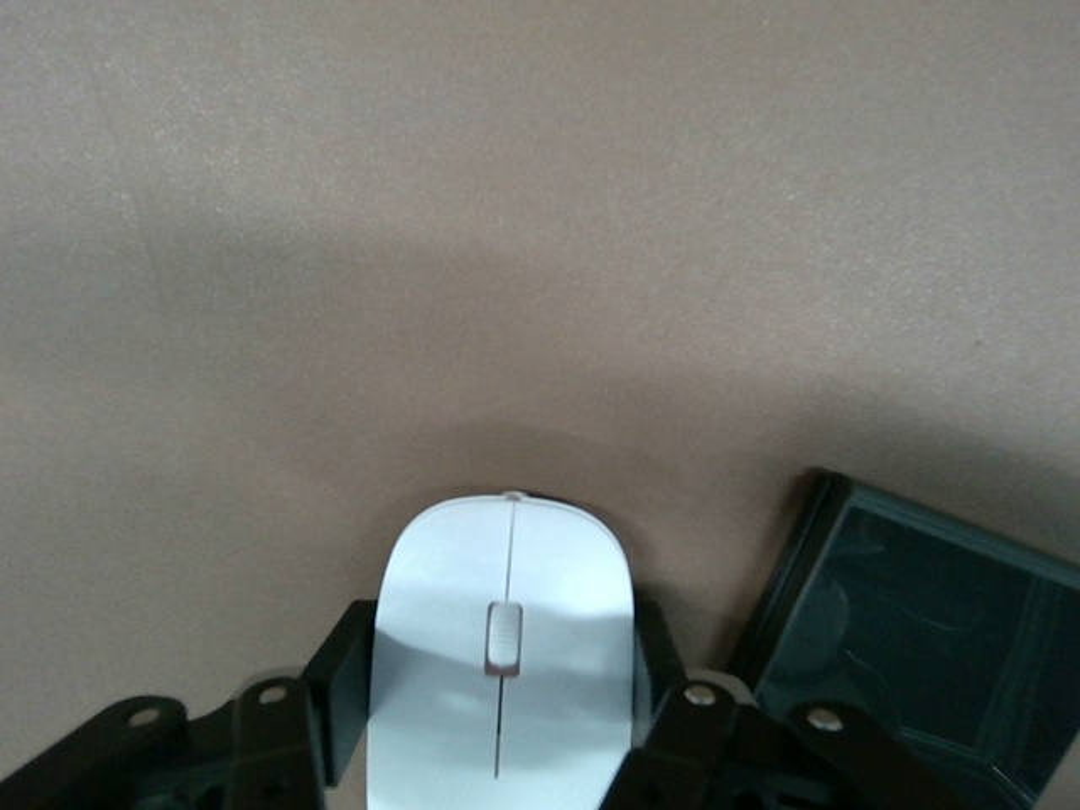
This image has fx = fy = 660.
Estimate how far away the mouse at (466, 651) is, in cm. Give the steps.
True span ~ 5.7 cm
Edges: (373, 651), (633, 651)
Span in pixels = 633 - 373 = 260 px
Distance from the camera = focal length * true span / span in pixels = 660 * 5.7 / 260 = 14.5 cm
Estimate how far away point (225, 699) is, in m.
0.16
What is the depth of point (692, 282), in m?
0.14
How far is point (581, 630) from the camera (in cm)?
14.3
